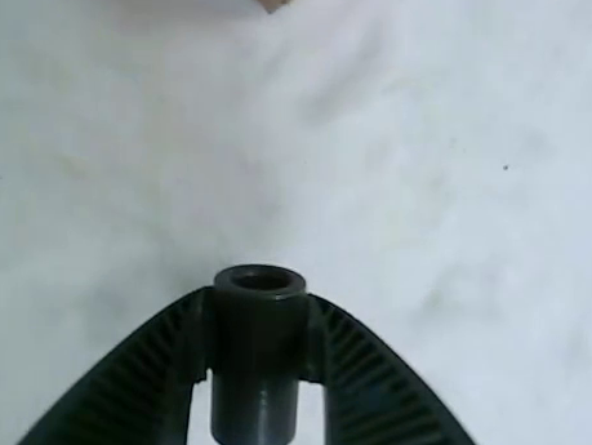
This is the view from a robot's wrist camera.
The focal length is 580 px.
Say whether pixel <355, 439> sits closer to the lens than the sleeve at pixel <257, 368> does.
yes
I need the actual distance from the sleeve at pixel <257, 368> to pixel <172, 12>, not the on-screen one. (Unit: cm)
That's roughly 9 centimetres.
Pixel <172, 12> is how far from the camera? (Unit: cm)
Close to 15 centimetres.
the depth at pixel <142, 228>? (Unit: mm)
Roughly 158 millimetres.
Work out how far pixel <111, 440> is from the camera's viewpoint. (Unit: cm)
Its depth is about 9 centimetres.
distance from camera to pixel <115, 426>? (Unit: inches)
I'd estimate 4 inches.
